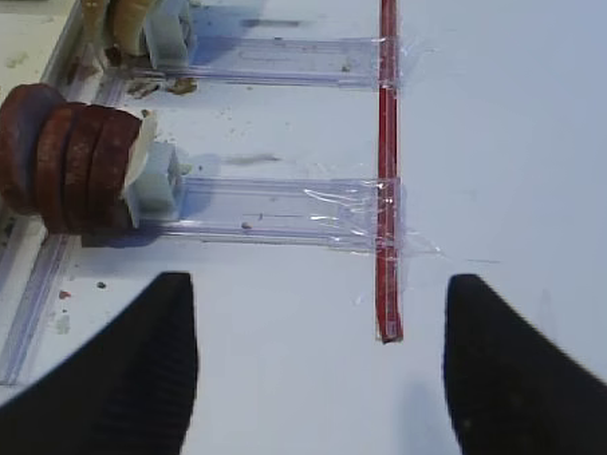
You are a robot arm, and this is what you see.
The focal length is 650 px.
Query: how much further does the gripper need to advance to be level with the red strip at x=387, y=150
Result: 23.8 cm
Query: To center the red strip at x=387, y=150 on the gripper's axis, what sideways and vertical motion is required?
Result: right by 3.9 cm / down by 6.4 cm
